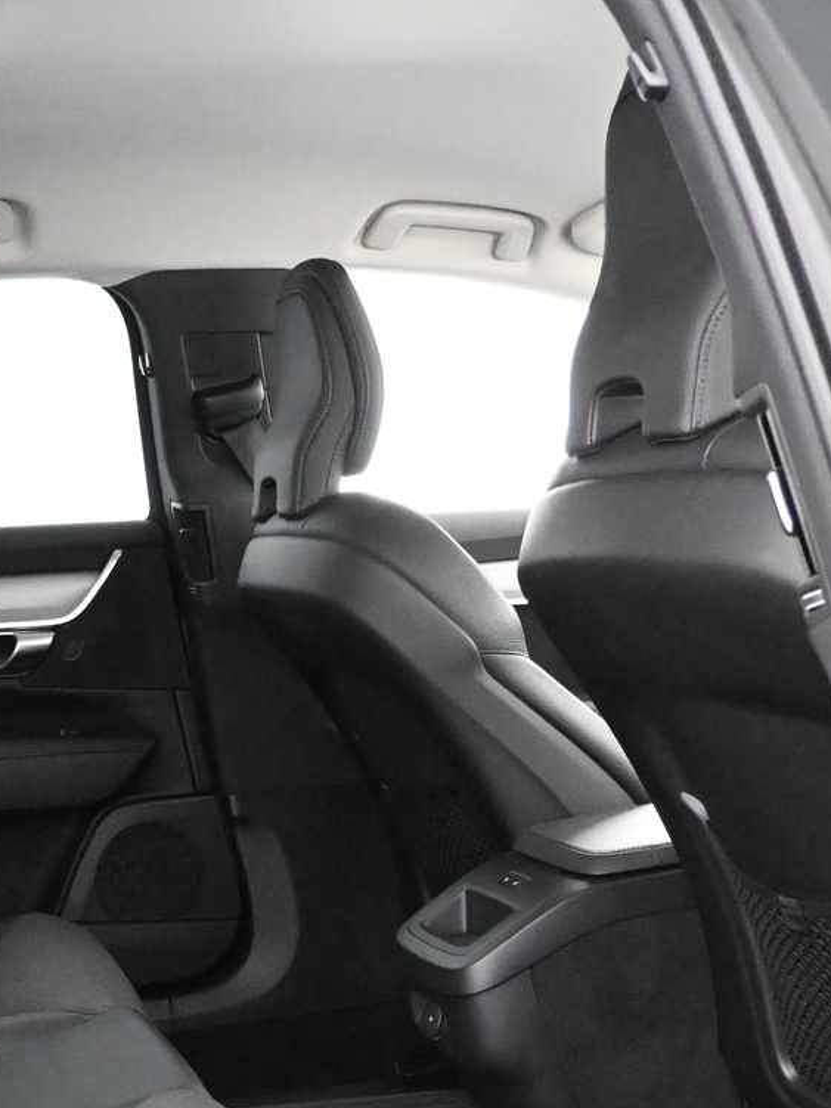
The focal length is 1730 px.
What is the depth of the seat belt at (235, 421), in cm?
209.2
